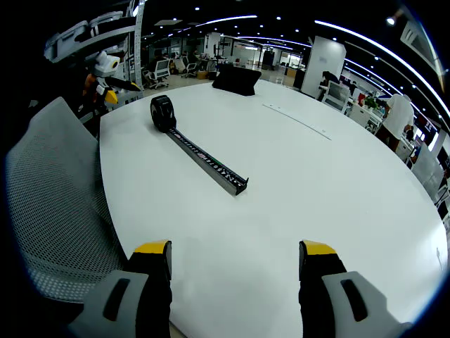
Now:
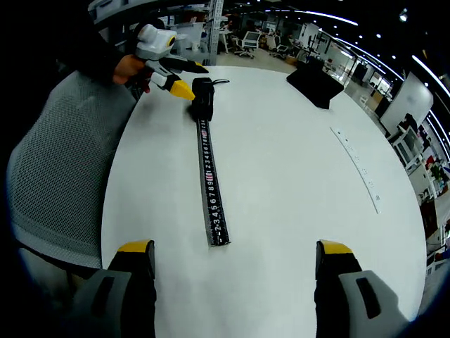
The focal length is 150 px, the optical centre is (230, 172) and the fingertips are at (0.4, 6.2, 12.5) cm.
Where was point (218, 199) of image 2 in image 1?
[227, 170]
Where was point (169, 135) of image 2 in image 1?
[147, 147]
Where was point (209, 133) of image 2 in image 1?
[182, 134]
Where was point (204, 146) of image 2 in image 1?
[185, 143]
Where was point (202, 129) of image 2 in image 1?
[174, 134]
